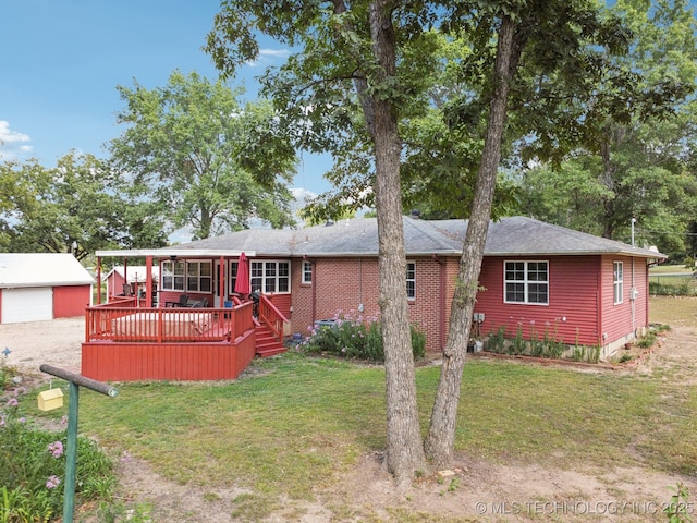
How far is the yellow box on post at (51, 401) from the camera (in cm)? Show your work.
Edge pixels: (37, 399), (63, 399)
Physical size: about 19.1 cm
Apparent size = 63 - 37 = 26 px
Focal length: about 440 px
Depth = focal length * physical size / apparent size = 440 * 19.1 / 26 = 323.2 cm
